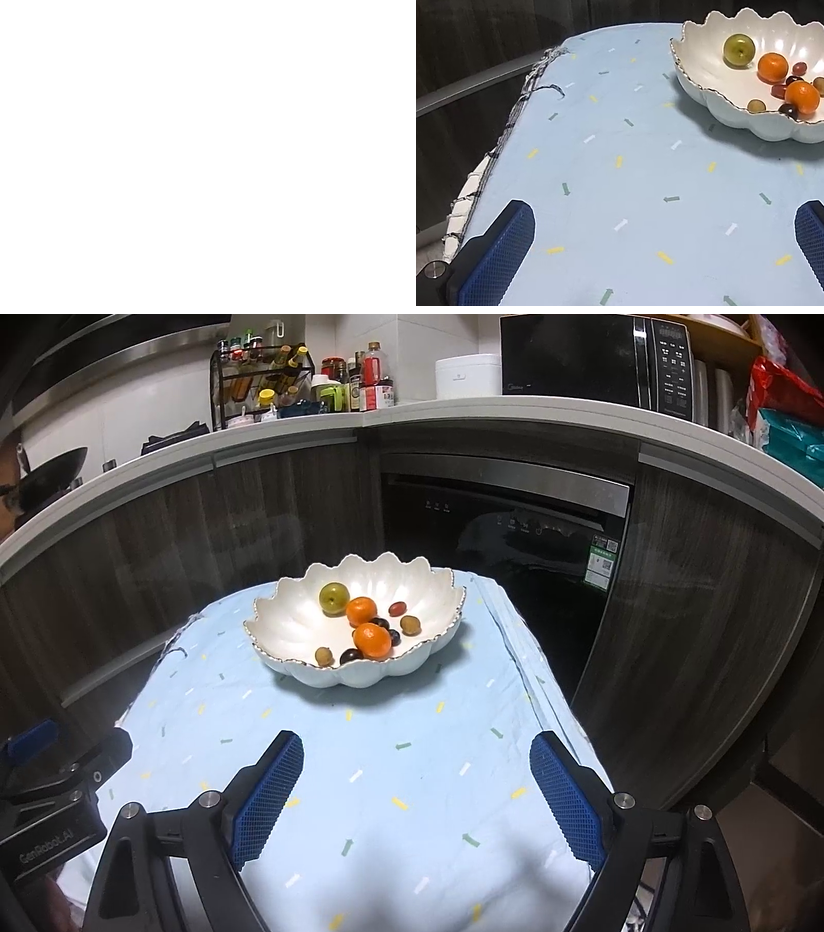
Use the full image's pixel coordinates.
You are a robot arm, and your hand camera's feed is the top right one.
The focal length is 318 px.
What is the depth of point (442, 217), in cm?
63.2
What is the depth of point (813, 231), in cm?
9.0
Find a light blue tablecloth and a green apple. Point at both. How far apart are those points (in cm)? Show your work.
Light blue tablecloth: pixel (658, 200), depth ~ 29.1 cm
Green apple: pixel (738, 51), depth ~ 44.8 cm
Gap across the image ~ 20.6 cm
Depth gap = 44.8 - 29.1 = 15.7 cm
Distance = sqrt(gap across the image**2 + depth gap**2) = sqrt(20.6**2 + 15.7**2) = 25.9 cm
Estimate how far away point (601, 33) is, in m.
0.568
